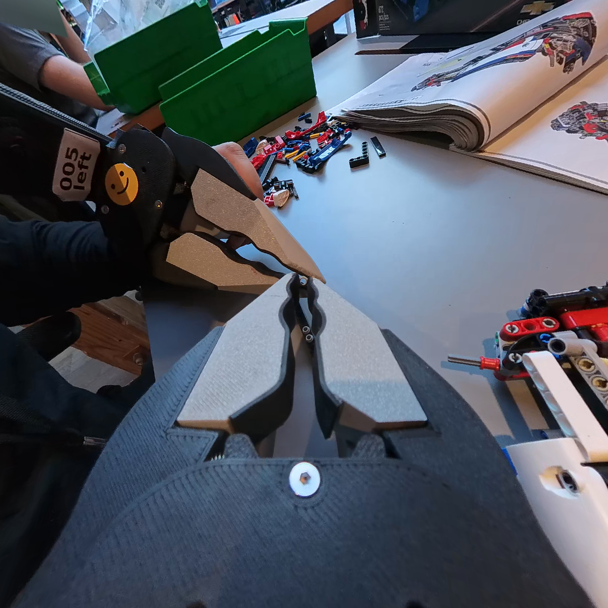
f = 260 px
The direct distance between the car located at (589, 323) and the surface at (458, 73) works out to 0.31 m.
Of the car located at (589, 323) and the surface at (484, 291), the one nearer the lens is the car located at (589, 323).
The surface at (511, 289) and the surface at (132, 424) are 0.21 m apart.
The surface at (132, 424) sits 0.06 m from the camera.
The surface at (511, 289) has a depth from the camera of 0.17 m.
